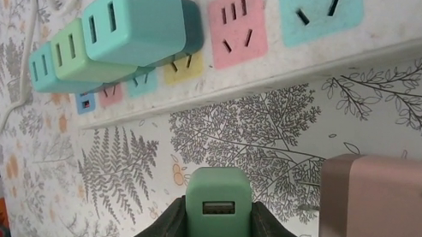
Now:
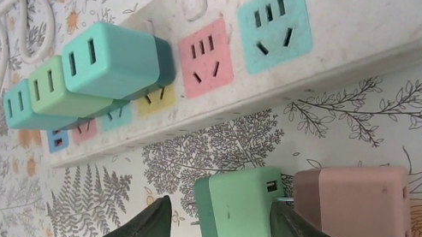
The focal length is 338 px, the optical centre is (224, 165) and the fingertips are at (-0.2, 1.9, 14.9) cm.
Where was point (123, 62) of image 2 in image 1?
[145, 29]
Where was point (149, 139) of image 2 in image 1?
[175, 108]
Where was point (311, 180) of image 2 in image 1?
[341, 171]
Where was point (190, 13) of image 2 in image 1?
out of view
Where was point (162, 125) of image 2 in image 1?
[188, 96]
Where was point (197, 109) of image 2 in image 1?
[226, 81]
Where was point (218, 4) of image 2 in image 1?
out of view
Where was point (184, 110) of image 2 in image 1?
[212, 82]
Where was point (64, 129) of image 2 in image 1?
[91, 92]
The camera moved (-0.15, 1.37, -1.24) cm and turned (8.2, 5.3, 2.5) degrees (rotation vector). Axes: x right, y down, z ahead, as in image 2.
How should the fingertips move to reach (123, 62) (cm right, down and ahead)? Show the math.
Match in image 1: (145, 29)
Lens distortion: small
Without the rotation = (145, 29) rotated by (-8.2, -5.3, -2.5) degrees = (111, 84)
Disparity in y = 84 − 62 = 22 px
Pixels from centre = 84 − 165 = -81 px
Depth = (focal length × move down − pixels from centre × move ahead) ÷ disparity = (338 × 1.37 − (-81) × (-1.24)) ÷ 22 = (463.06 − 100.44) ÷ 22 = 362.62 ÷ 22 = 16.5 cm
Right of the camera = (x − centre x) × depth ÷ focal length = (123 − 224) × 16.5 ÷ 338 = -4.9 cm
Down from the camera = (y − centre y) × depth ÷ focal length = (62 − 165) × 16.5 ÷ 338 = -5.0 cm
Offset = (right, down, depth) − fingertips = (-4.9, -5.0, 16.5) − (-0.2, 1.9, 14.9) = (-4.7, -6.9, 1.6) cm
Is that point where the fingertips would close? no
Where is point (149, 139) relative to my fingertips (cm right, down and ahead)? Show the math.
Match in image 1: (175, 108)
Lens distortion: small
Without the rotation = (175, 108) rotated by (-8.2, -5.3, -2.5) degrees = (142, 159)
Disparity in y = 159 − 139 = 20 px
Pixels from centre = 159 − 165 = -6 px
Depth = (focal length × move down − pixels from centre × move ahead) ÷ disparity = (338 × 1.37 − (-6) × (-1.24)) ÷ 20 = (463.06 − 7.44) ÷ 20 = 455.62 ÷ 20 = 22.8 cm
Right of the camera = (x − centre x) × depth ÷ focal length = (149 − 224) × 22.8 ÷ 338 = -5.1 cm
Down from the camera = (y − centre y) × depth ÷ focal length = (139 − 165) × 22.8 ÷ 338 = -1.8 cm
Offset = (right, down, depth) − fingertips = (-5.1, -1.8, 22.8) − (-0.2, 1.9, 14.9) = (-4.9, -3.7, 7.9) cm
Is that point where the fingertips would close? no
